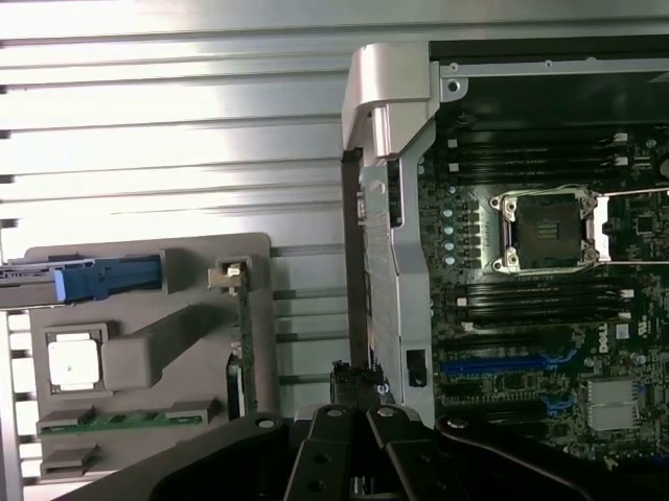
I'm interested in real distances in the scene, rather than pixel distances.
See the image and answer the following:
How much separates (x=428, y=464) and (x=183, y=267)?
32.5 centimetres

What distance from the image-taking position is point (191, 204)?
1.231 ft

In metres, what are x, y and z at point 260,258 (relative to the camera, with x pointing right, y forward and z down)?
(-0.066, 0.372, 0.003)

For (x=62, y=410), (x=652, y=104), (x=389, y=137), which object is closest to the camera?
(x=389, y=137)

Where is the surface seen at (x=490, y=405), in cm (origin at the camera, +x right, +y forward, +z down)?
(14.2, 36.9, 13.6)

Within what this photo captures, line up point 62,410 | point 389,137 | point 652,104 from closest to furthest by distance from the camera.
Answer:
point 389,137, point 652,104, point 62,410

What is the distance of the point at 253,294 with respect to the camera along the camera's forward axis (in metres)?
0.373

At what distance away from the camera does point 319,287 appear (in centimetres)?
38.0

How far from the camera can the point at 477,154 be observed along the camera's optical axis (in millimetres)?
358

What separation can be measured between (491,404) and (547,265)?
0.134m

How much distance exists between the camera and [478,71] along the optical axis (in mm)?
211

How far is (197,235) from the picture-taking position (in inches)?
14.78

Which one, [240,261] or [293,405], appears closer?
[240,261]

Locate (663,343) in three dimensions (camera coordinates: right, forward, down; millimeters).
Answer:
(301, 372, 81)

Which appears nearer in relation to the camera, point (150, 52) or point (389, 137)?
point (389, 137)

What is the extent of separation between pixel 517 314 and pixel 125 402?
0.362 m

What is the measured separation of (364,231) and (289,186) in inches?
3.32

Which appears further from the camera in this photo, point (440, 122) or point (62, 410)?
point (62, 410)

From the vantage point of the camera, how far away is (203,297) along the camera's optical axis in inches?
14.62

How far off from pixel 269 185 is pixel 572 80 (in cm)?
24.5

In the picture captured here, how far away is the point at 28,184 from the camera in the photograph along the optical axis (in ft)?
1.219

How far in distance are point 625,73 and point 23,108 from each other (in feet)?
1.523

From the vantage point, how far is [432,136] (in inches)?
8.88
